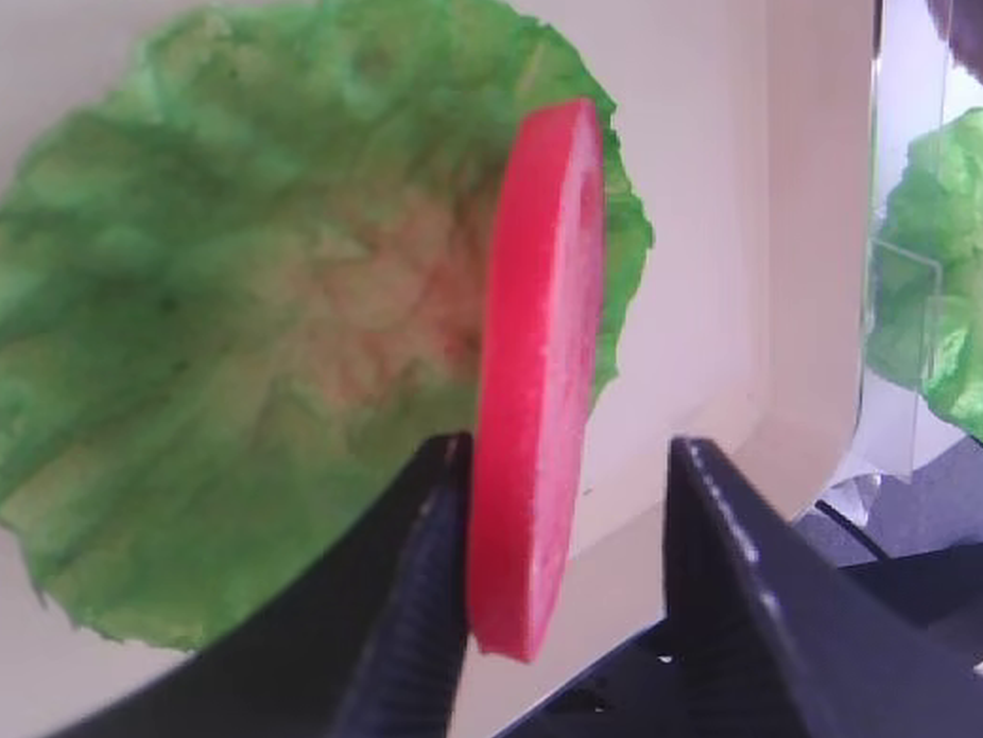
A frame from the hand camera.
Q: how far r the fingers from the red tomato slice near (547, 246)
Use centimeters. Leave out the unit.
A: 3.4
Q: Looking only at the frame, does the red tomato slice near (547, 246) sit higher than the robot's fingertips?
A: yes
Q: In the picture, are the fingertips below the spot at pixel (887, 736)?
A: no
